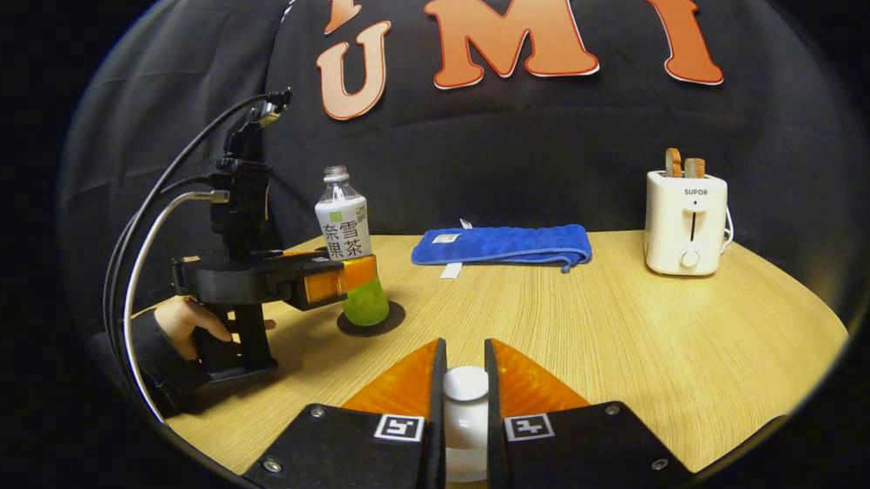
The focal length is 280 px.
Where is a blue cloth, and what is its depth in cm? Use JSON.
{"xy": [526, 246], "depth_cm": 47.5}
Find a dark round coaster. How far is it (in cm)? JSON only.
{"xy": [357, 330], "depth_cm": 28.5}
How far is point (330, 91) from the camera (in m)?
0.663
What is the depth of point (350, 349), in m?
0.247
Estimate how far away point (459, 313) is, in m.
0.315
